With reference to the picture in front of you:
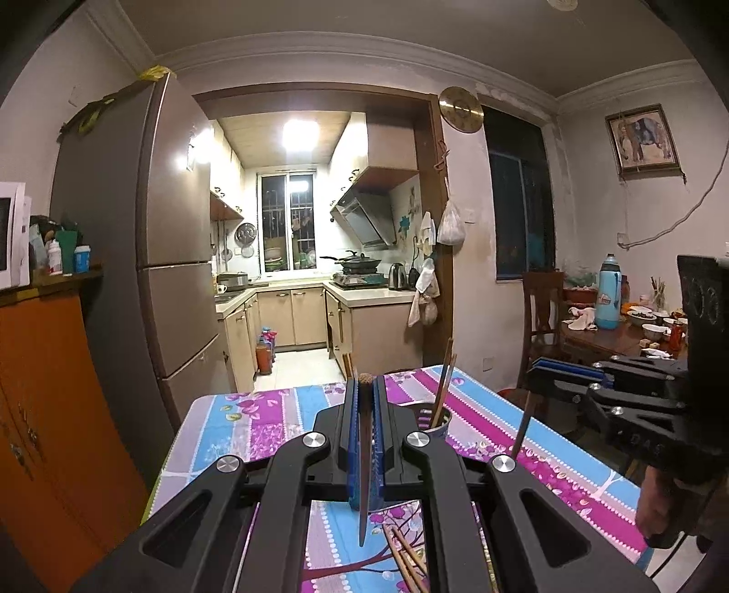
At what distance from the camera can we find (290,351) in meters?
3.253

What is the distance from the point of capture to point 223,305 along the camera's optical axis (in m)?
1.889

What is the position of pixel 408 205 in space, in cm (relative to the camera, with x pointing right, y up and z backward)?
(34.9, 79.8, -202.8)

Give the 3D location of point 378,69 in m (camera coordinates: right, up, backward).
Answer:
(0.094, 1.501, -1.265)

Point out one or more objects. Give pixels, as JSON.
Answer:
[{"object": "holder", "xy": [433, 422]}, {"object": "cluttered wooden table", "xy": [615, 333]}, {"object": "dark wooden chopstick", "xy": [363, 456]}]

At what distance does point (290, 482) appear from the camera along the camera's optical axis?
0.203 ft

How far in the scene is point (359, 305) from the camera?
5.835 feet

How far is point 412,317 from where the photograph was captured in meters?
1.758

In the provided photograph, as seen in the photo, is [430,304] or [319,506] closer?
[319,506]

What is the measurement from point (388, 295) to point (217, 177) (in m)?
1.700

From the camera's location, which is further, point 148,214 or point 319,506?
point 148,214

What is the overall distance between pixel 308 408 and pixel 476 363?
1.454m

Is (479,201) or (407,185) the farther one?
(407,185)

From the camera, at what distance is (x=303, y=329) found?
3.215 metres

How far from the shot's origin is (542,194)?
1.842m

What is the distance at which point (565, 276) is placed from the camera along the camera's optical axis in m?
1.778

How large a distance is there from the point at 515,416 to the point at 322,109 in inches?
74.51

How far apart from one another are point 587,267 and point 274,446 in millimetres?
2410
